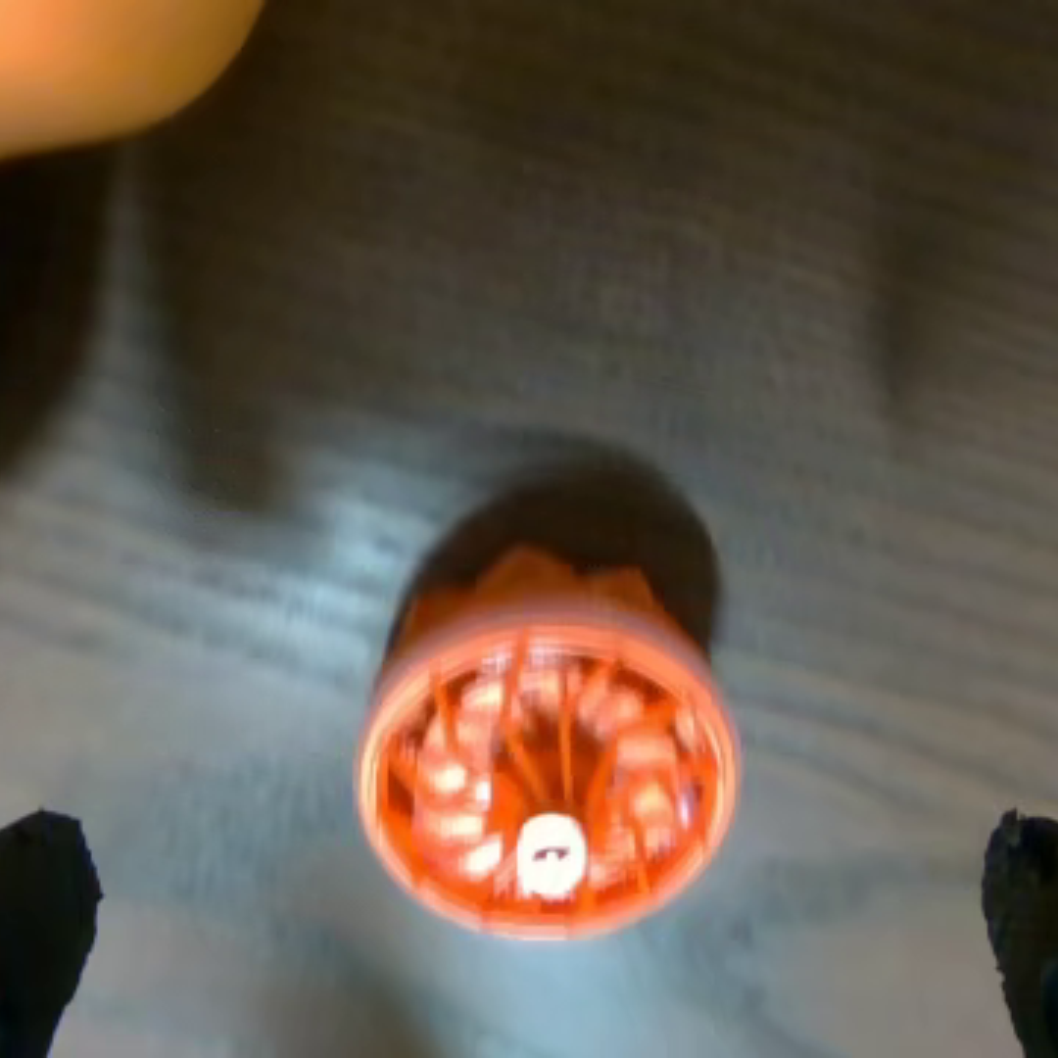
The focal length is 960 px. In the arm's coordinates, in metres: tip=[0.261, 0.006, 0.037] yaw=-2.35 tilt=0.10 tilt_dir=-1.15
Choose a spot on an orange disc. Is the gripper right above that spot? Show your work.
Orange disc: at (545, 777)
Spot straight below the gripper: (517, 722)
Offset right in the image ~ 0.003 m
Offset up in the image ~ -0.008 m
Image right, in the arm's axes = (cos(yaw), sin(yaw)) = (cos(-2.35), sin(-2.35)) = (-0.703, -0.711)
Image up, in the arm's axes = (-sin(yaw), cos(yaw)) = (0.711, -0.703)
Move = offset right * image right + offset up * image up = 0.003 * (-0.703, -0.711) + (-0.008) * (0.711, -0.703) = (-0.008, 0.003) m
Goal = tip + move = (0.261, 0.006) + (-0.008, 0.003) = (0.253, 0.009) m
Distance to move = sqrt((-0.008)**2 + 0.003**2) = 0.009 m
Lined up (within 0.02 m)? 0.009 < 0.02, so yes
